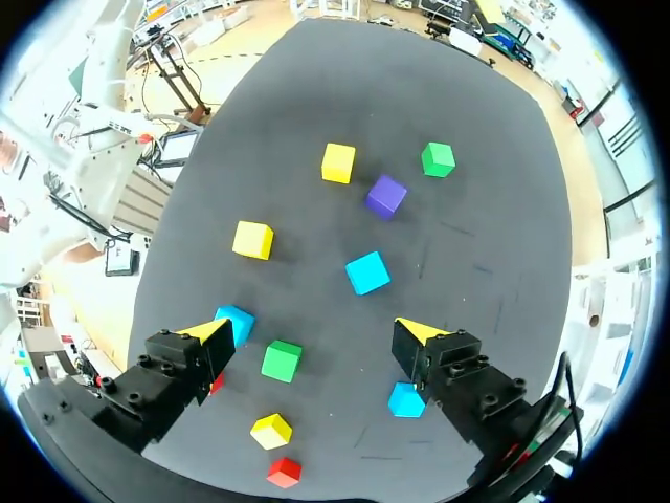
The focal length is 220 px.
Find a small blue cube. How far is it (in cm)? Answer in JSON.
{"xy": [369, 275], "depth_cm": 18.9}
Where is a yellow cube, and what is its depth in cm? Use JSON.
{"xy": [338, 157], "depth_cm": 21.2}
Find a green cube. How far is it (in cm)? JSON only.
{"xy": [283, 355], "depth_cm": 17.8}
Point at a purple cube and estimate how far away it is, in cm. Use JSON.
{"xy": [384, 198], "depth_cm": 20.1}
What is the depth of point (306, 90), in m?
0.27
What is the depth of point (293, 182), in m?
0.24
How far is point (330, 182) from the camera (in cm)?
23.9
